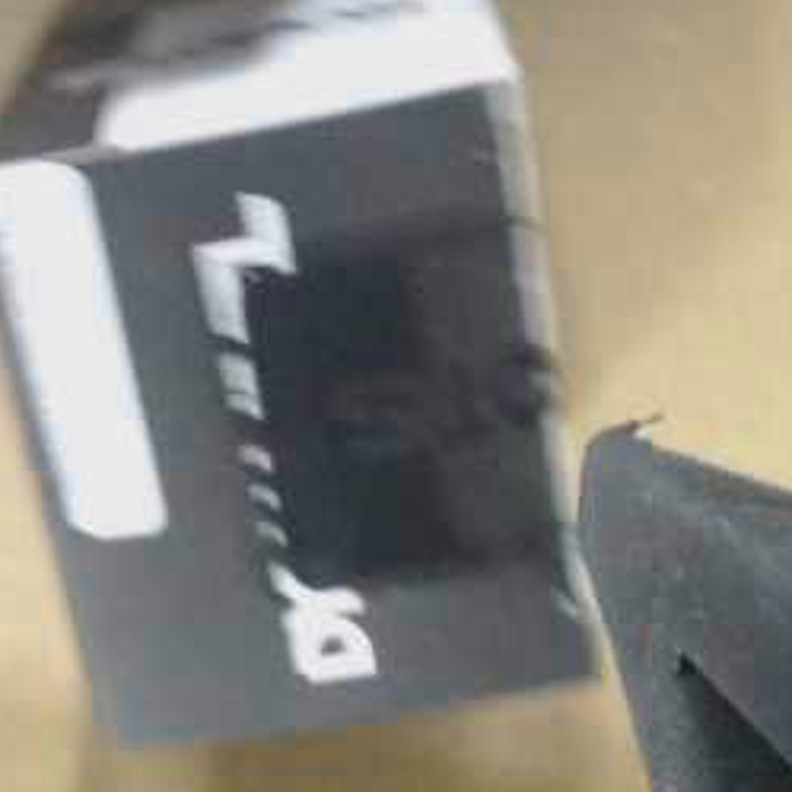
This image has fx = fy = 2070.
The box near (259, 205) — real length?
3.0 inches
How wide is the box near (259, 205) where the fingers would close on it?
1.8 inches
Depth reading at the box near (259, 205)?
6.9 inches
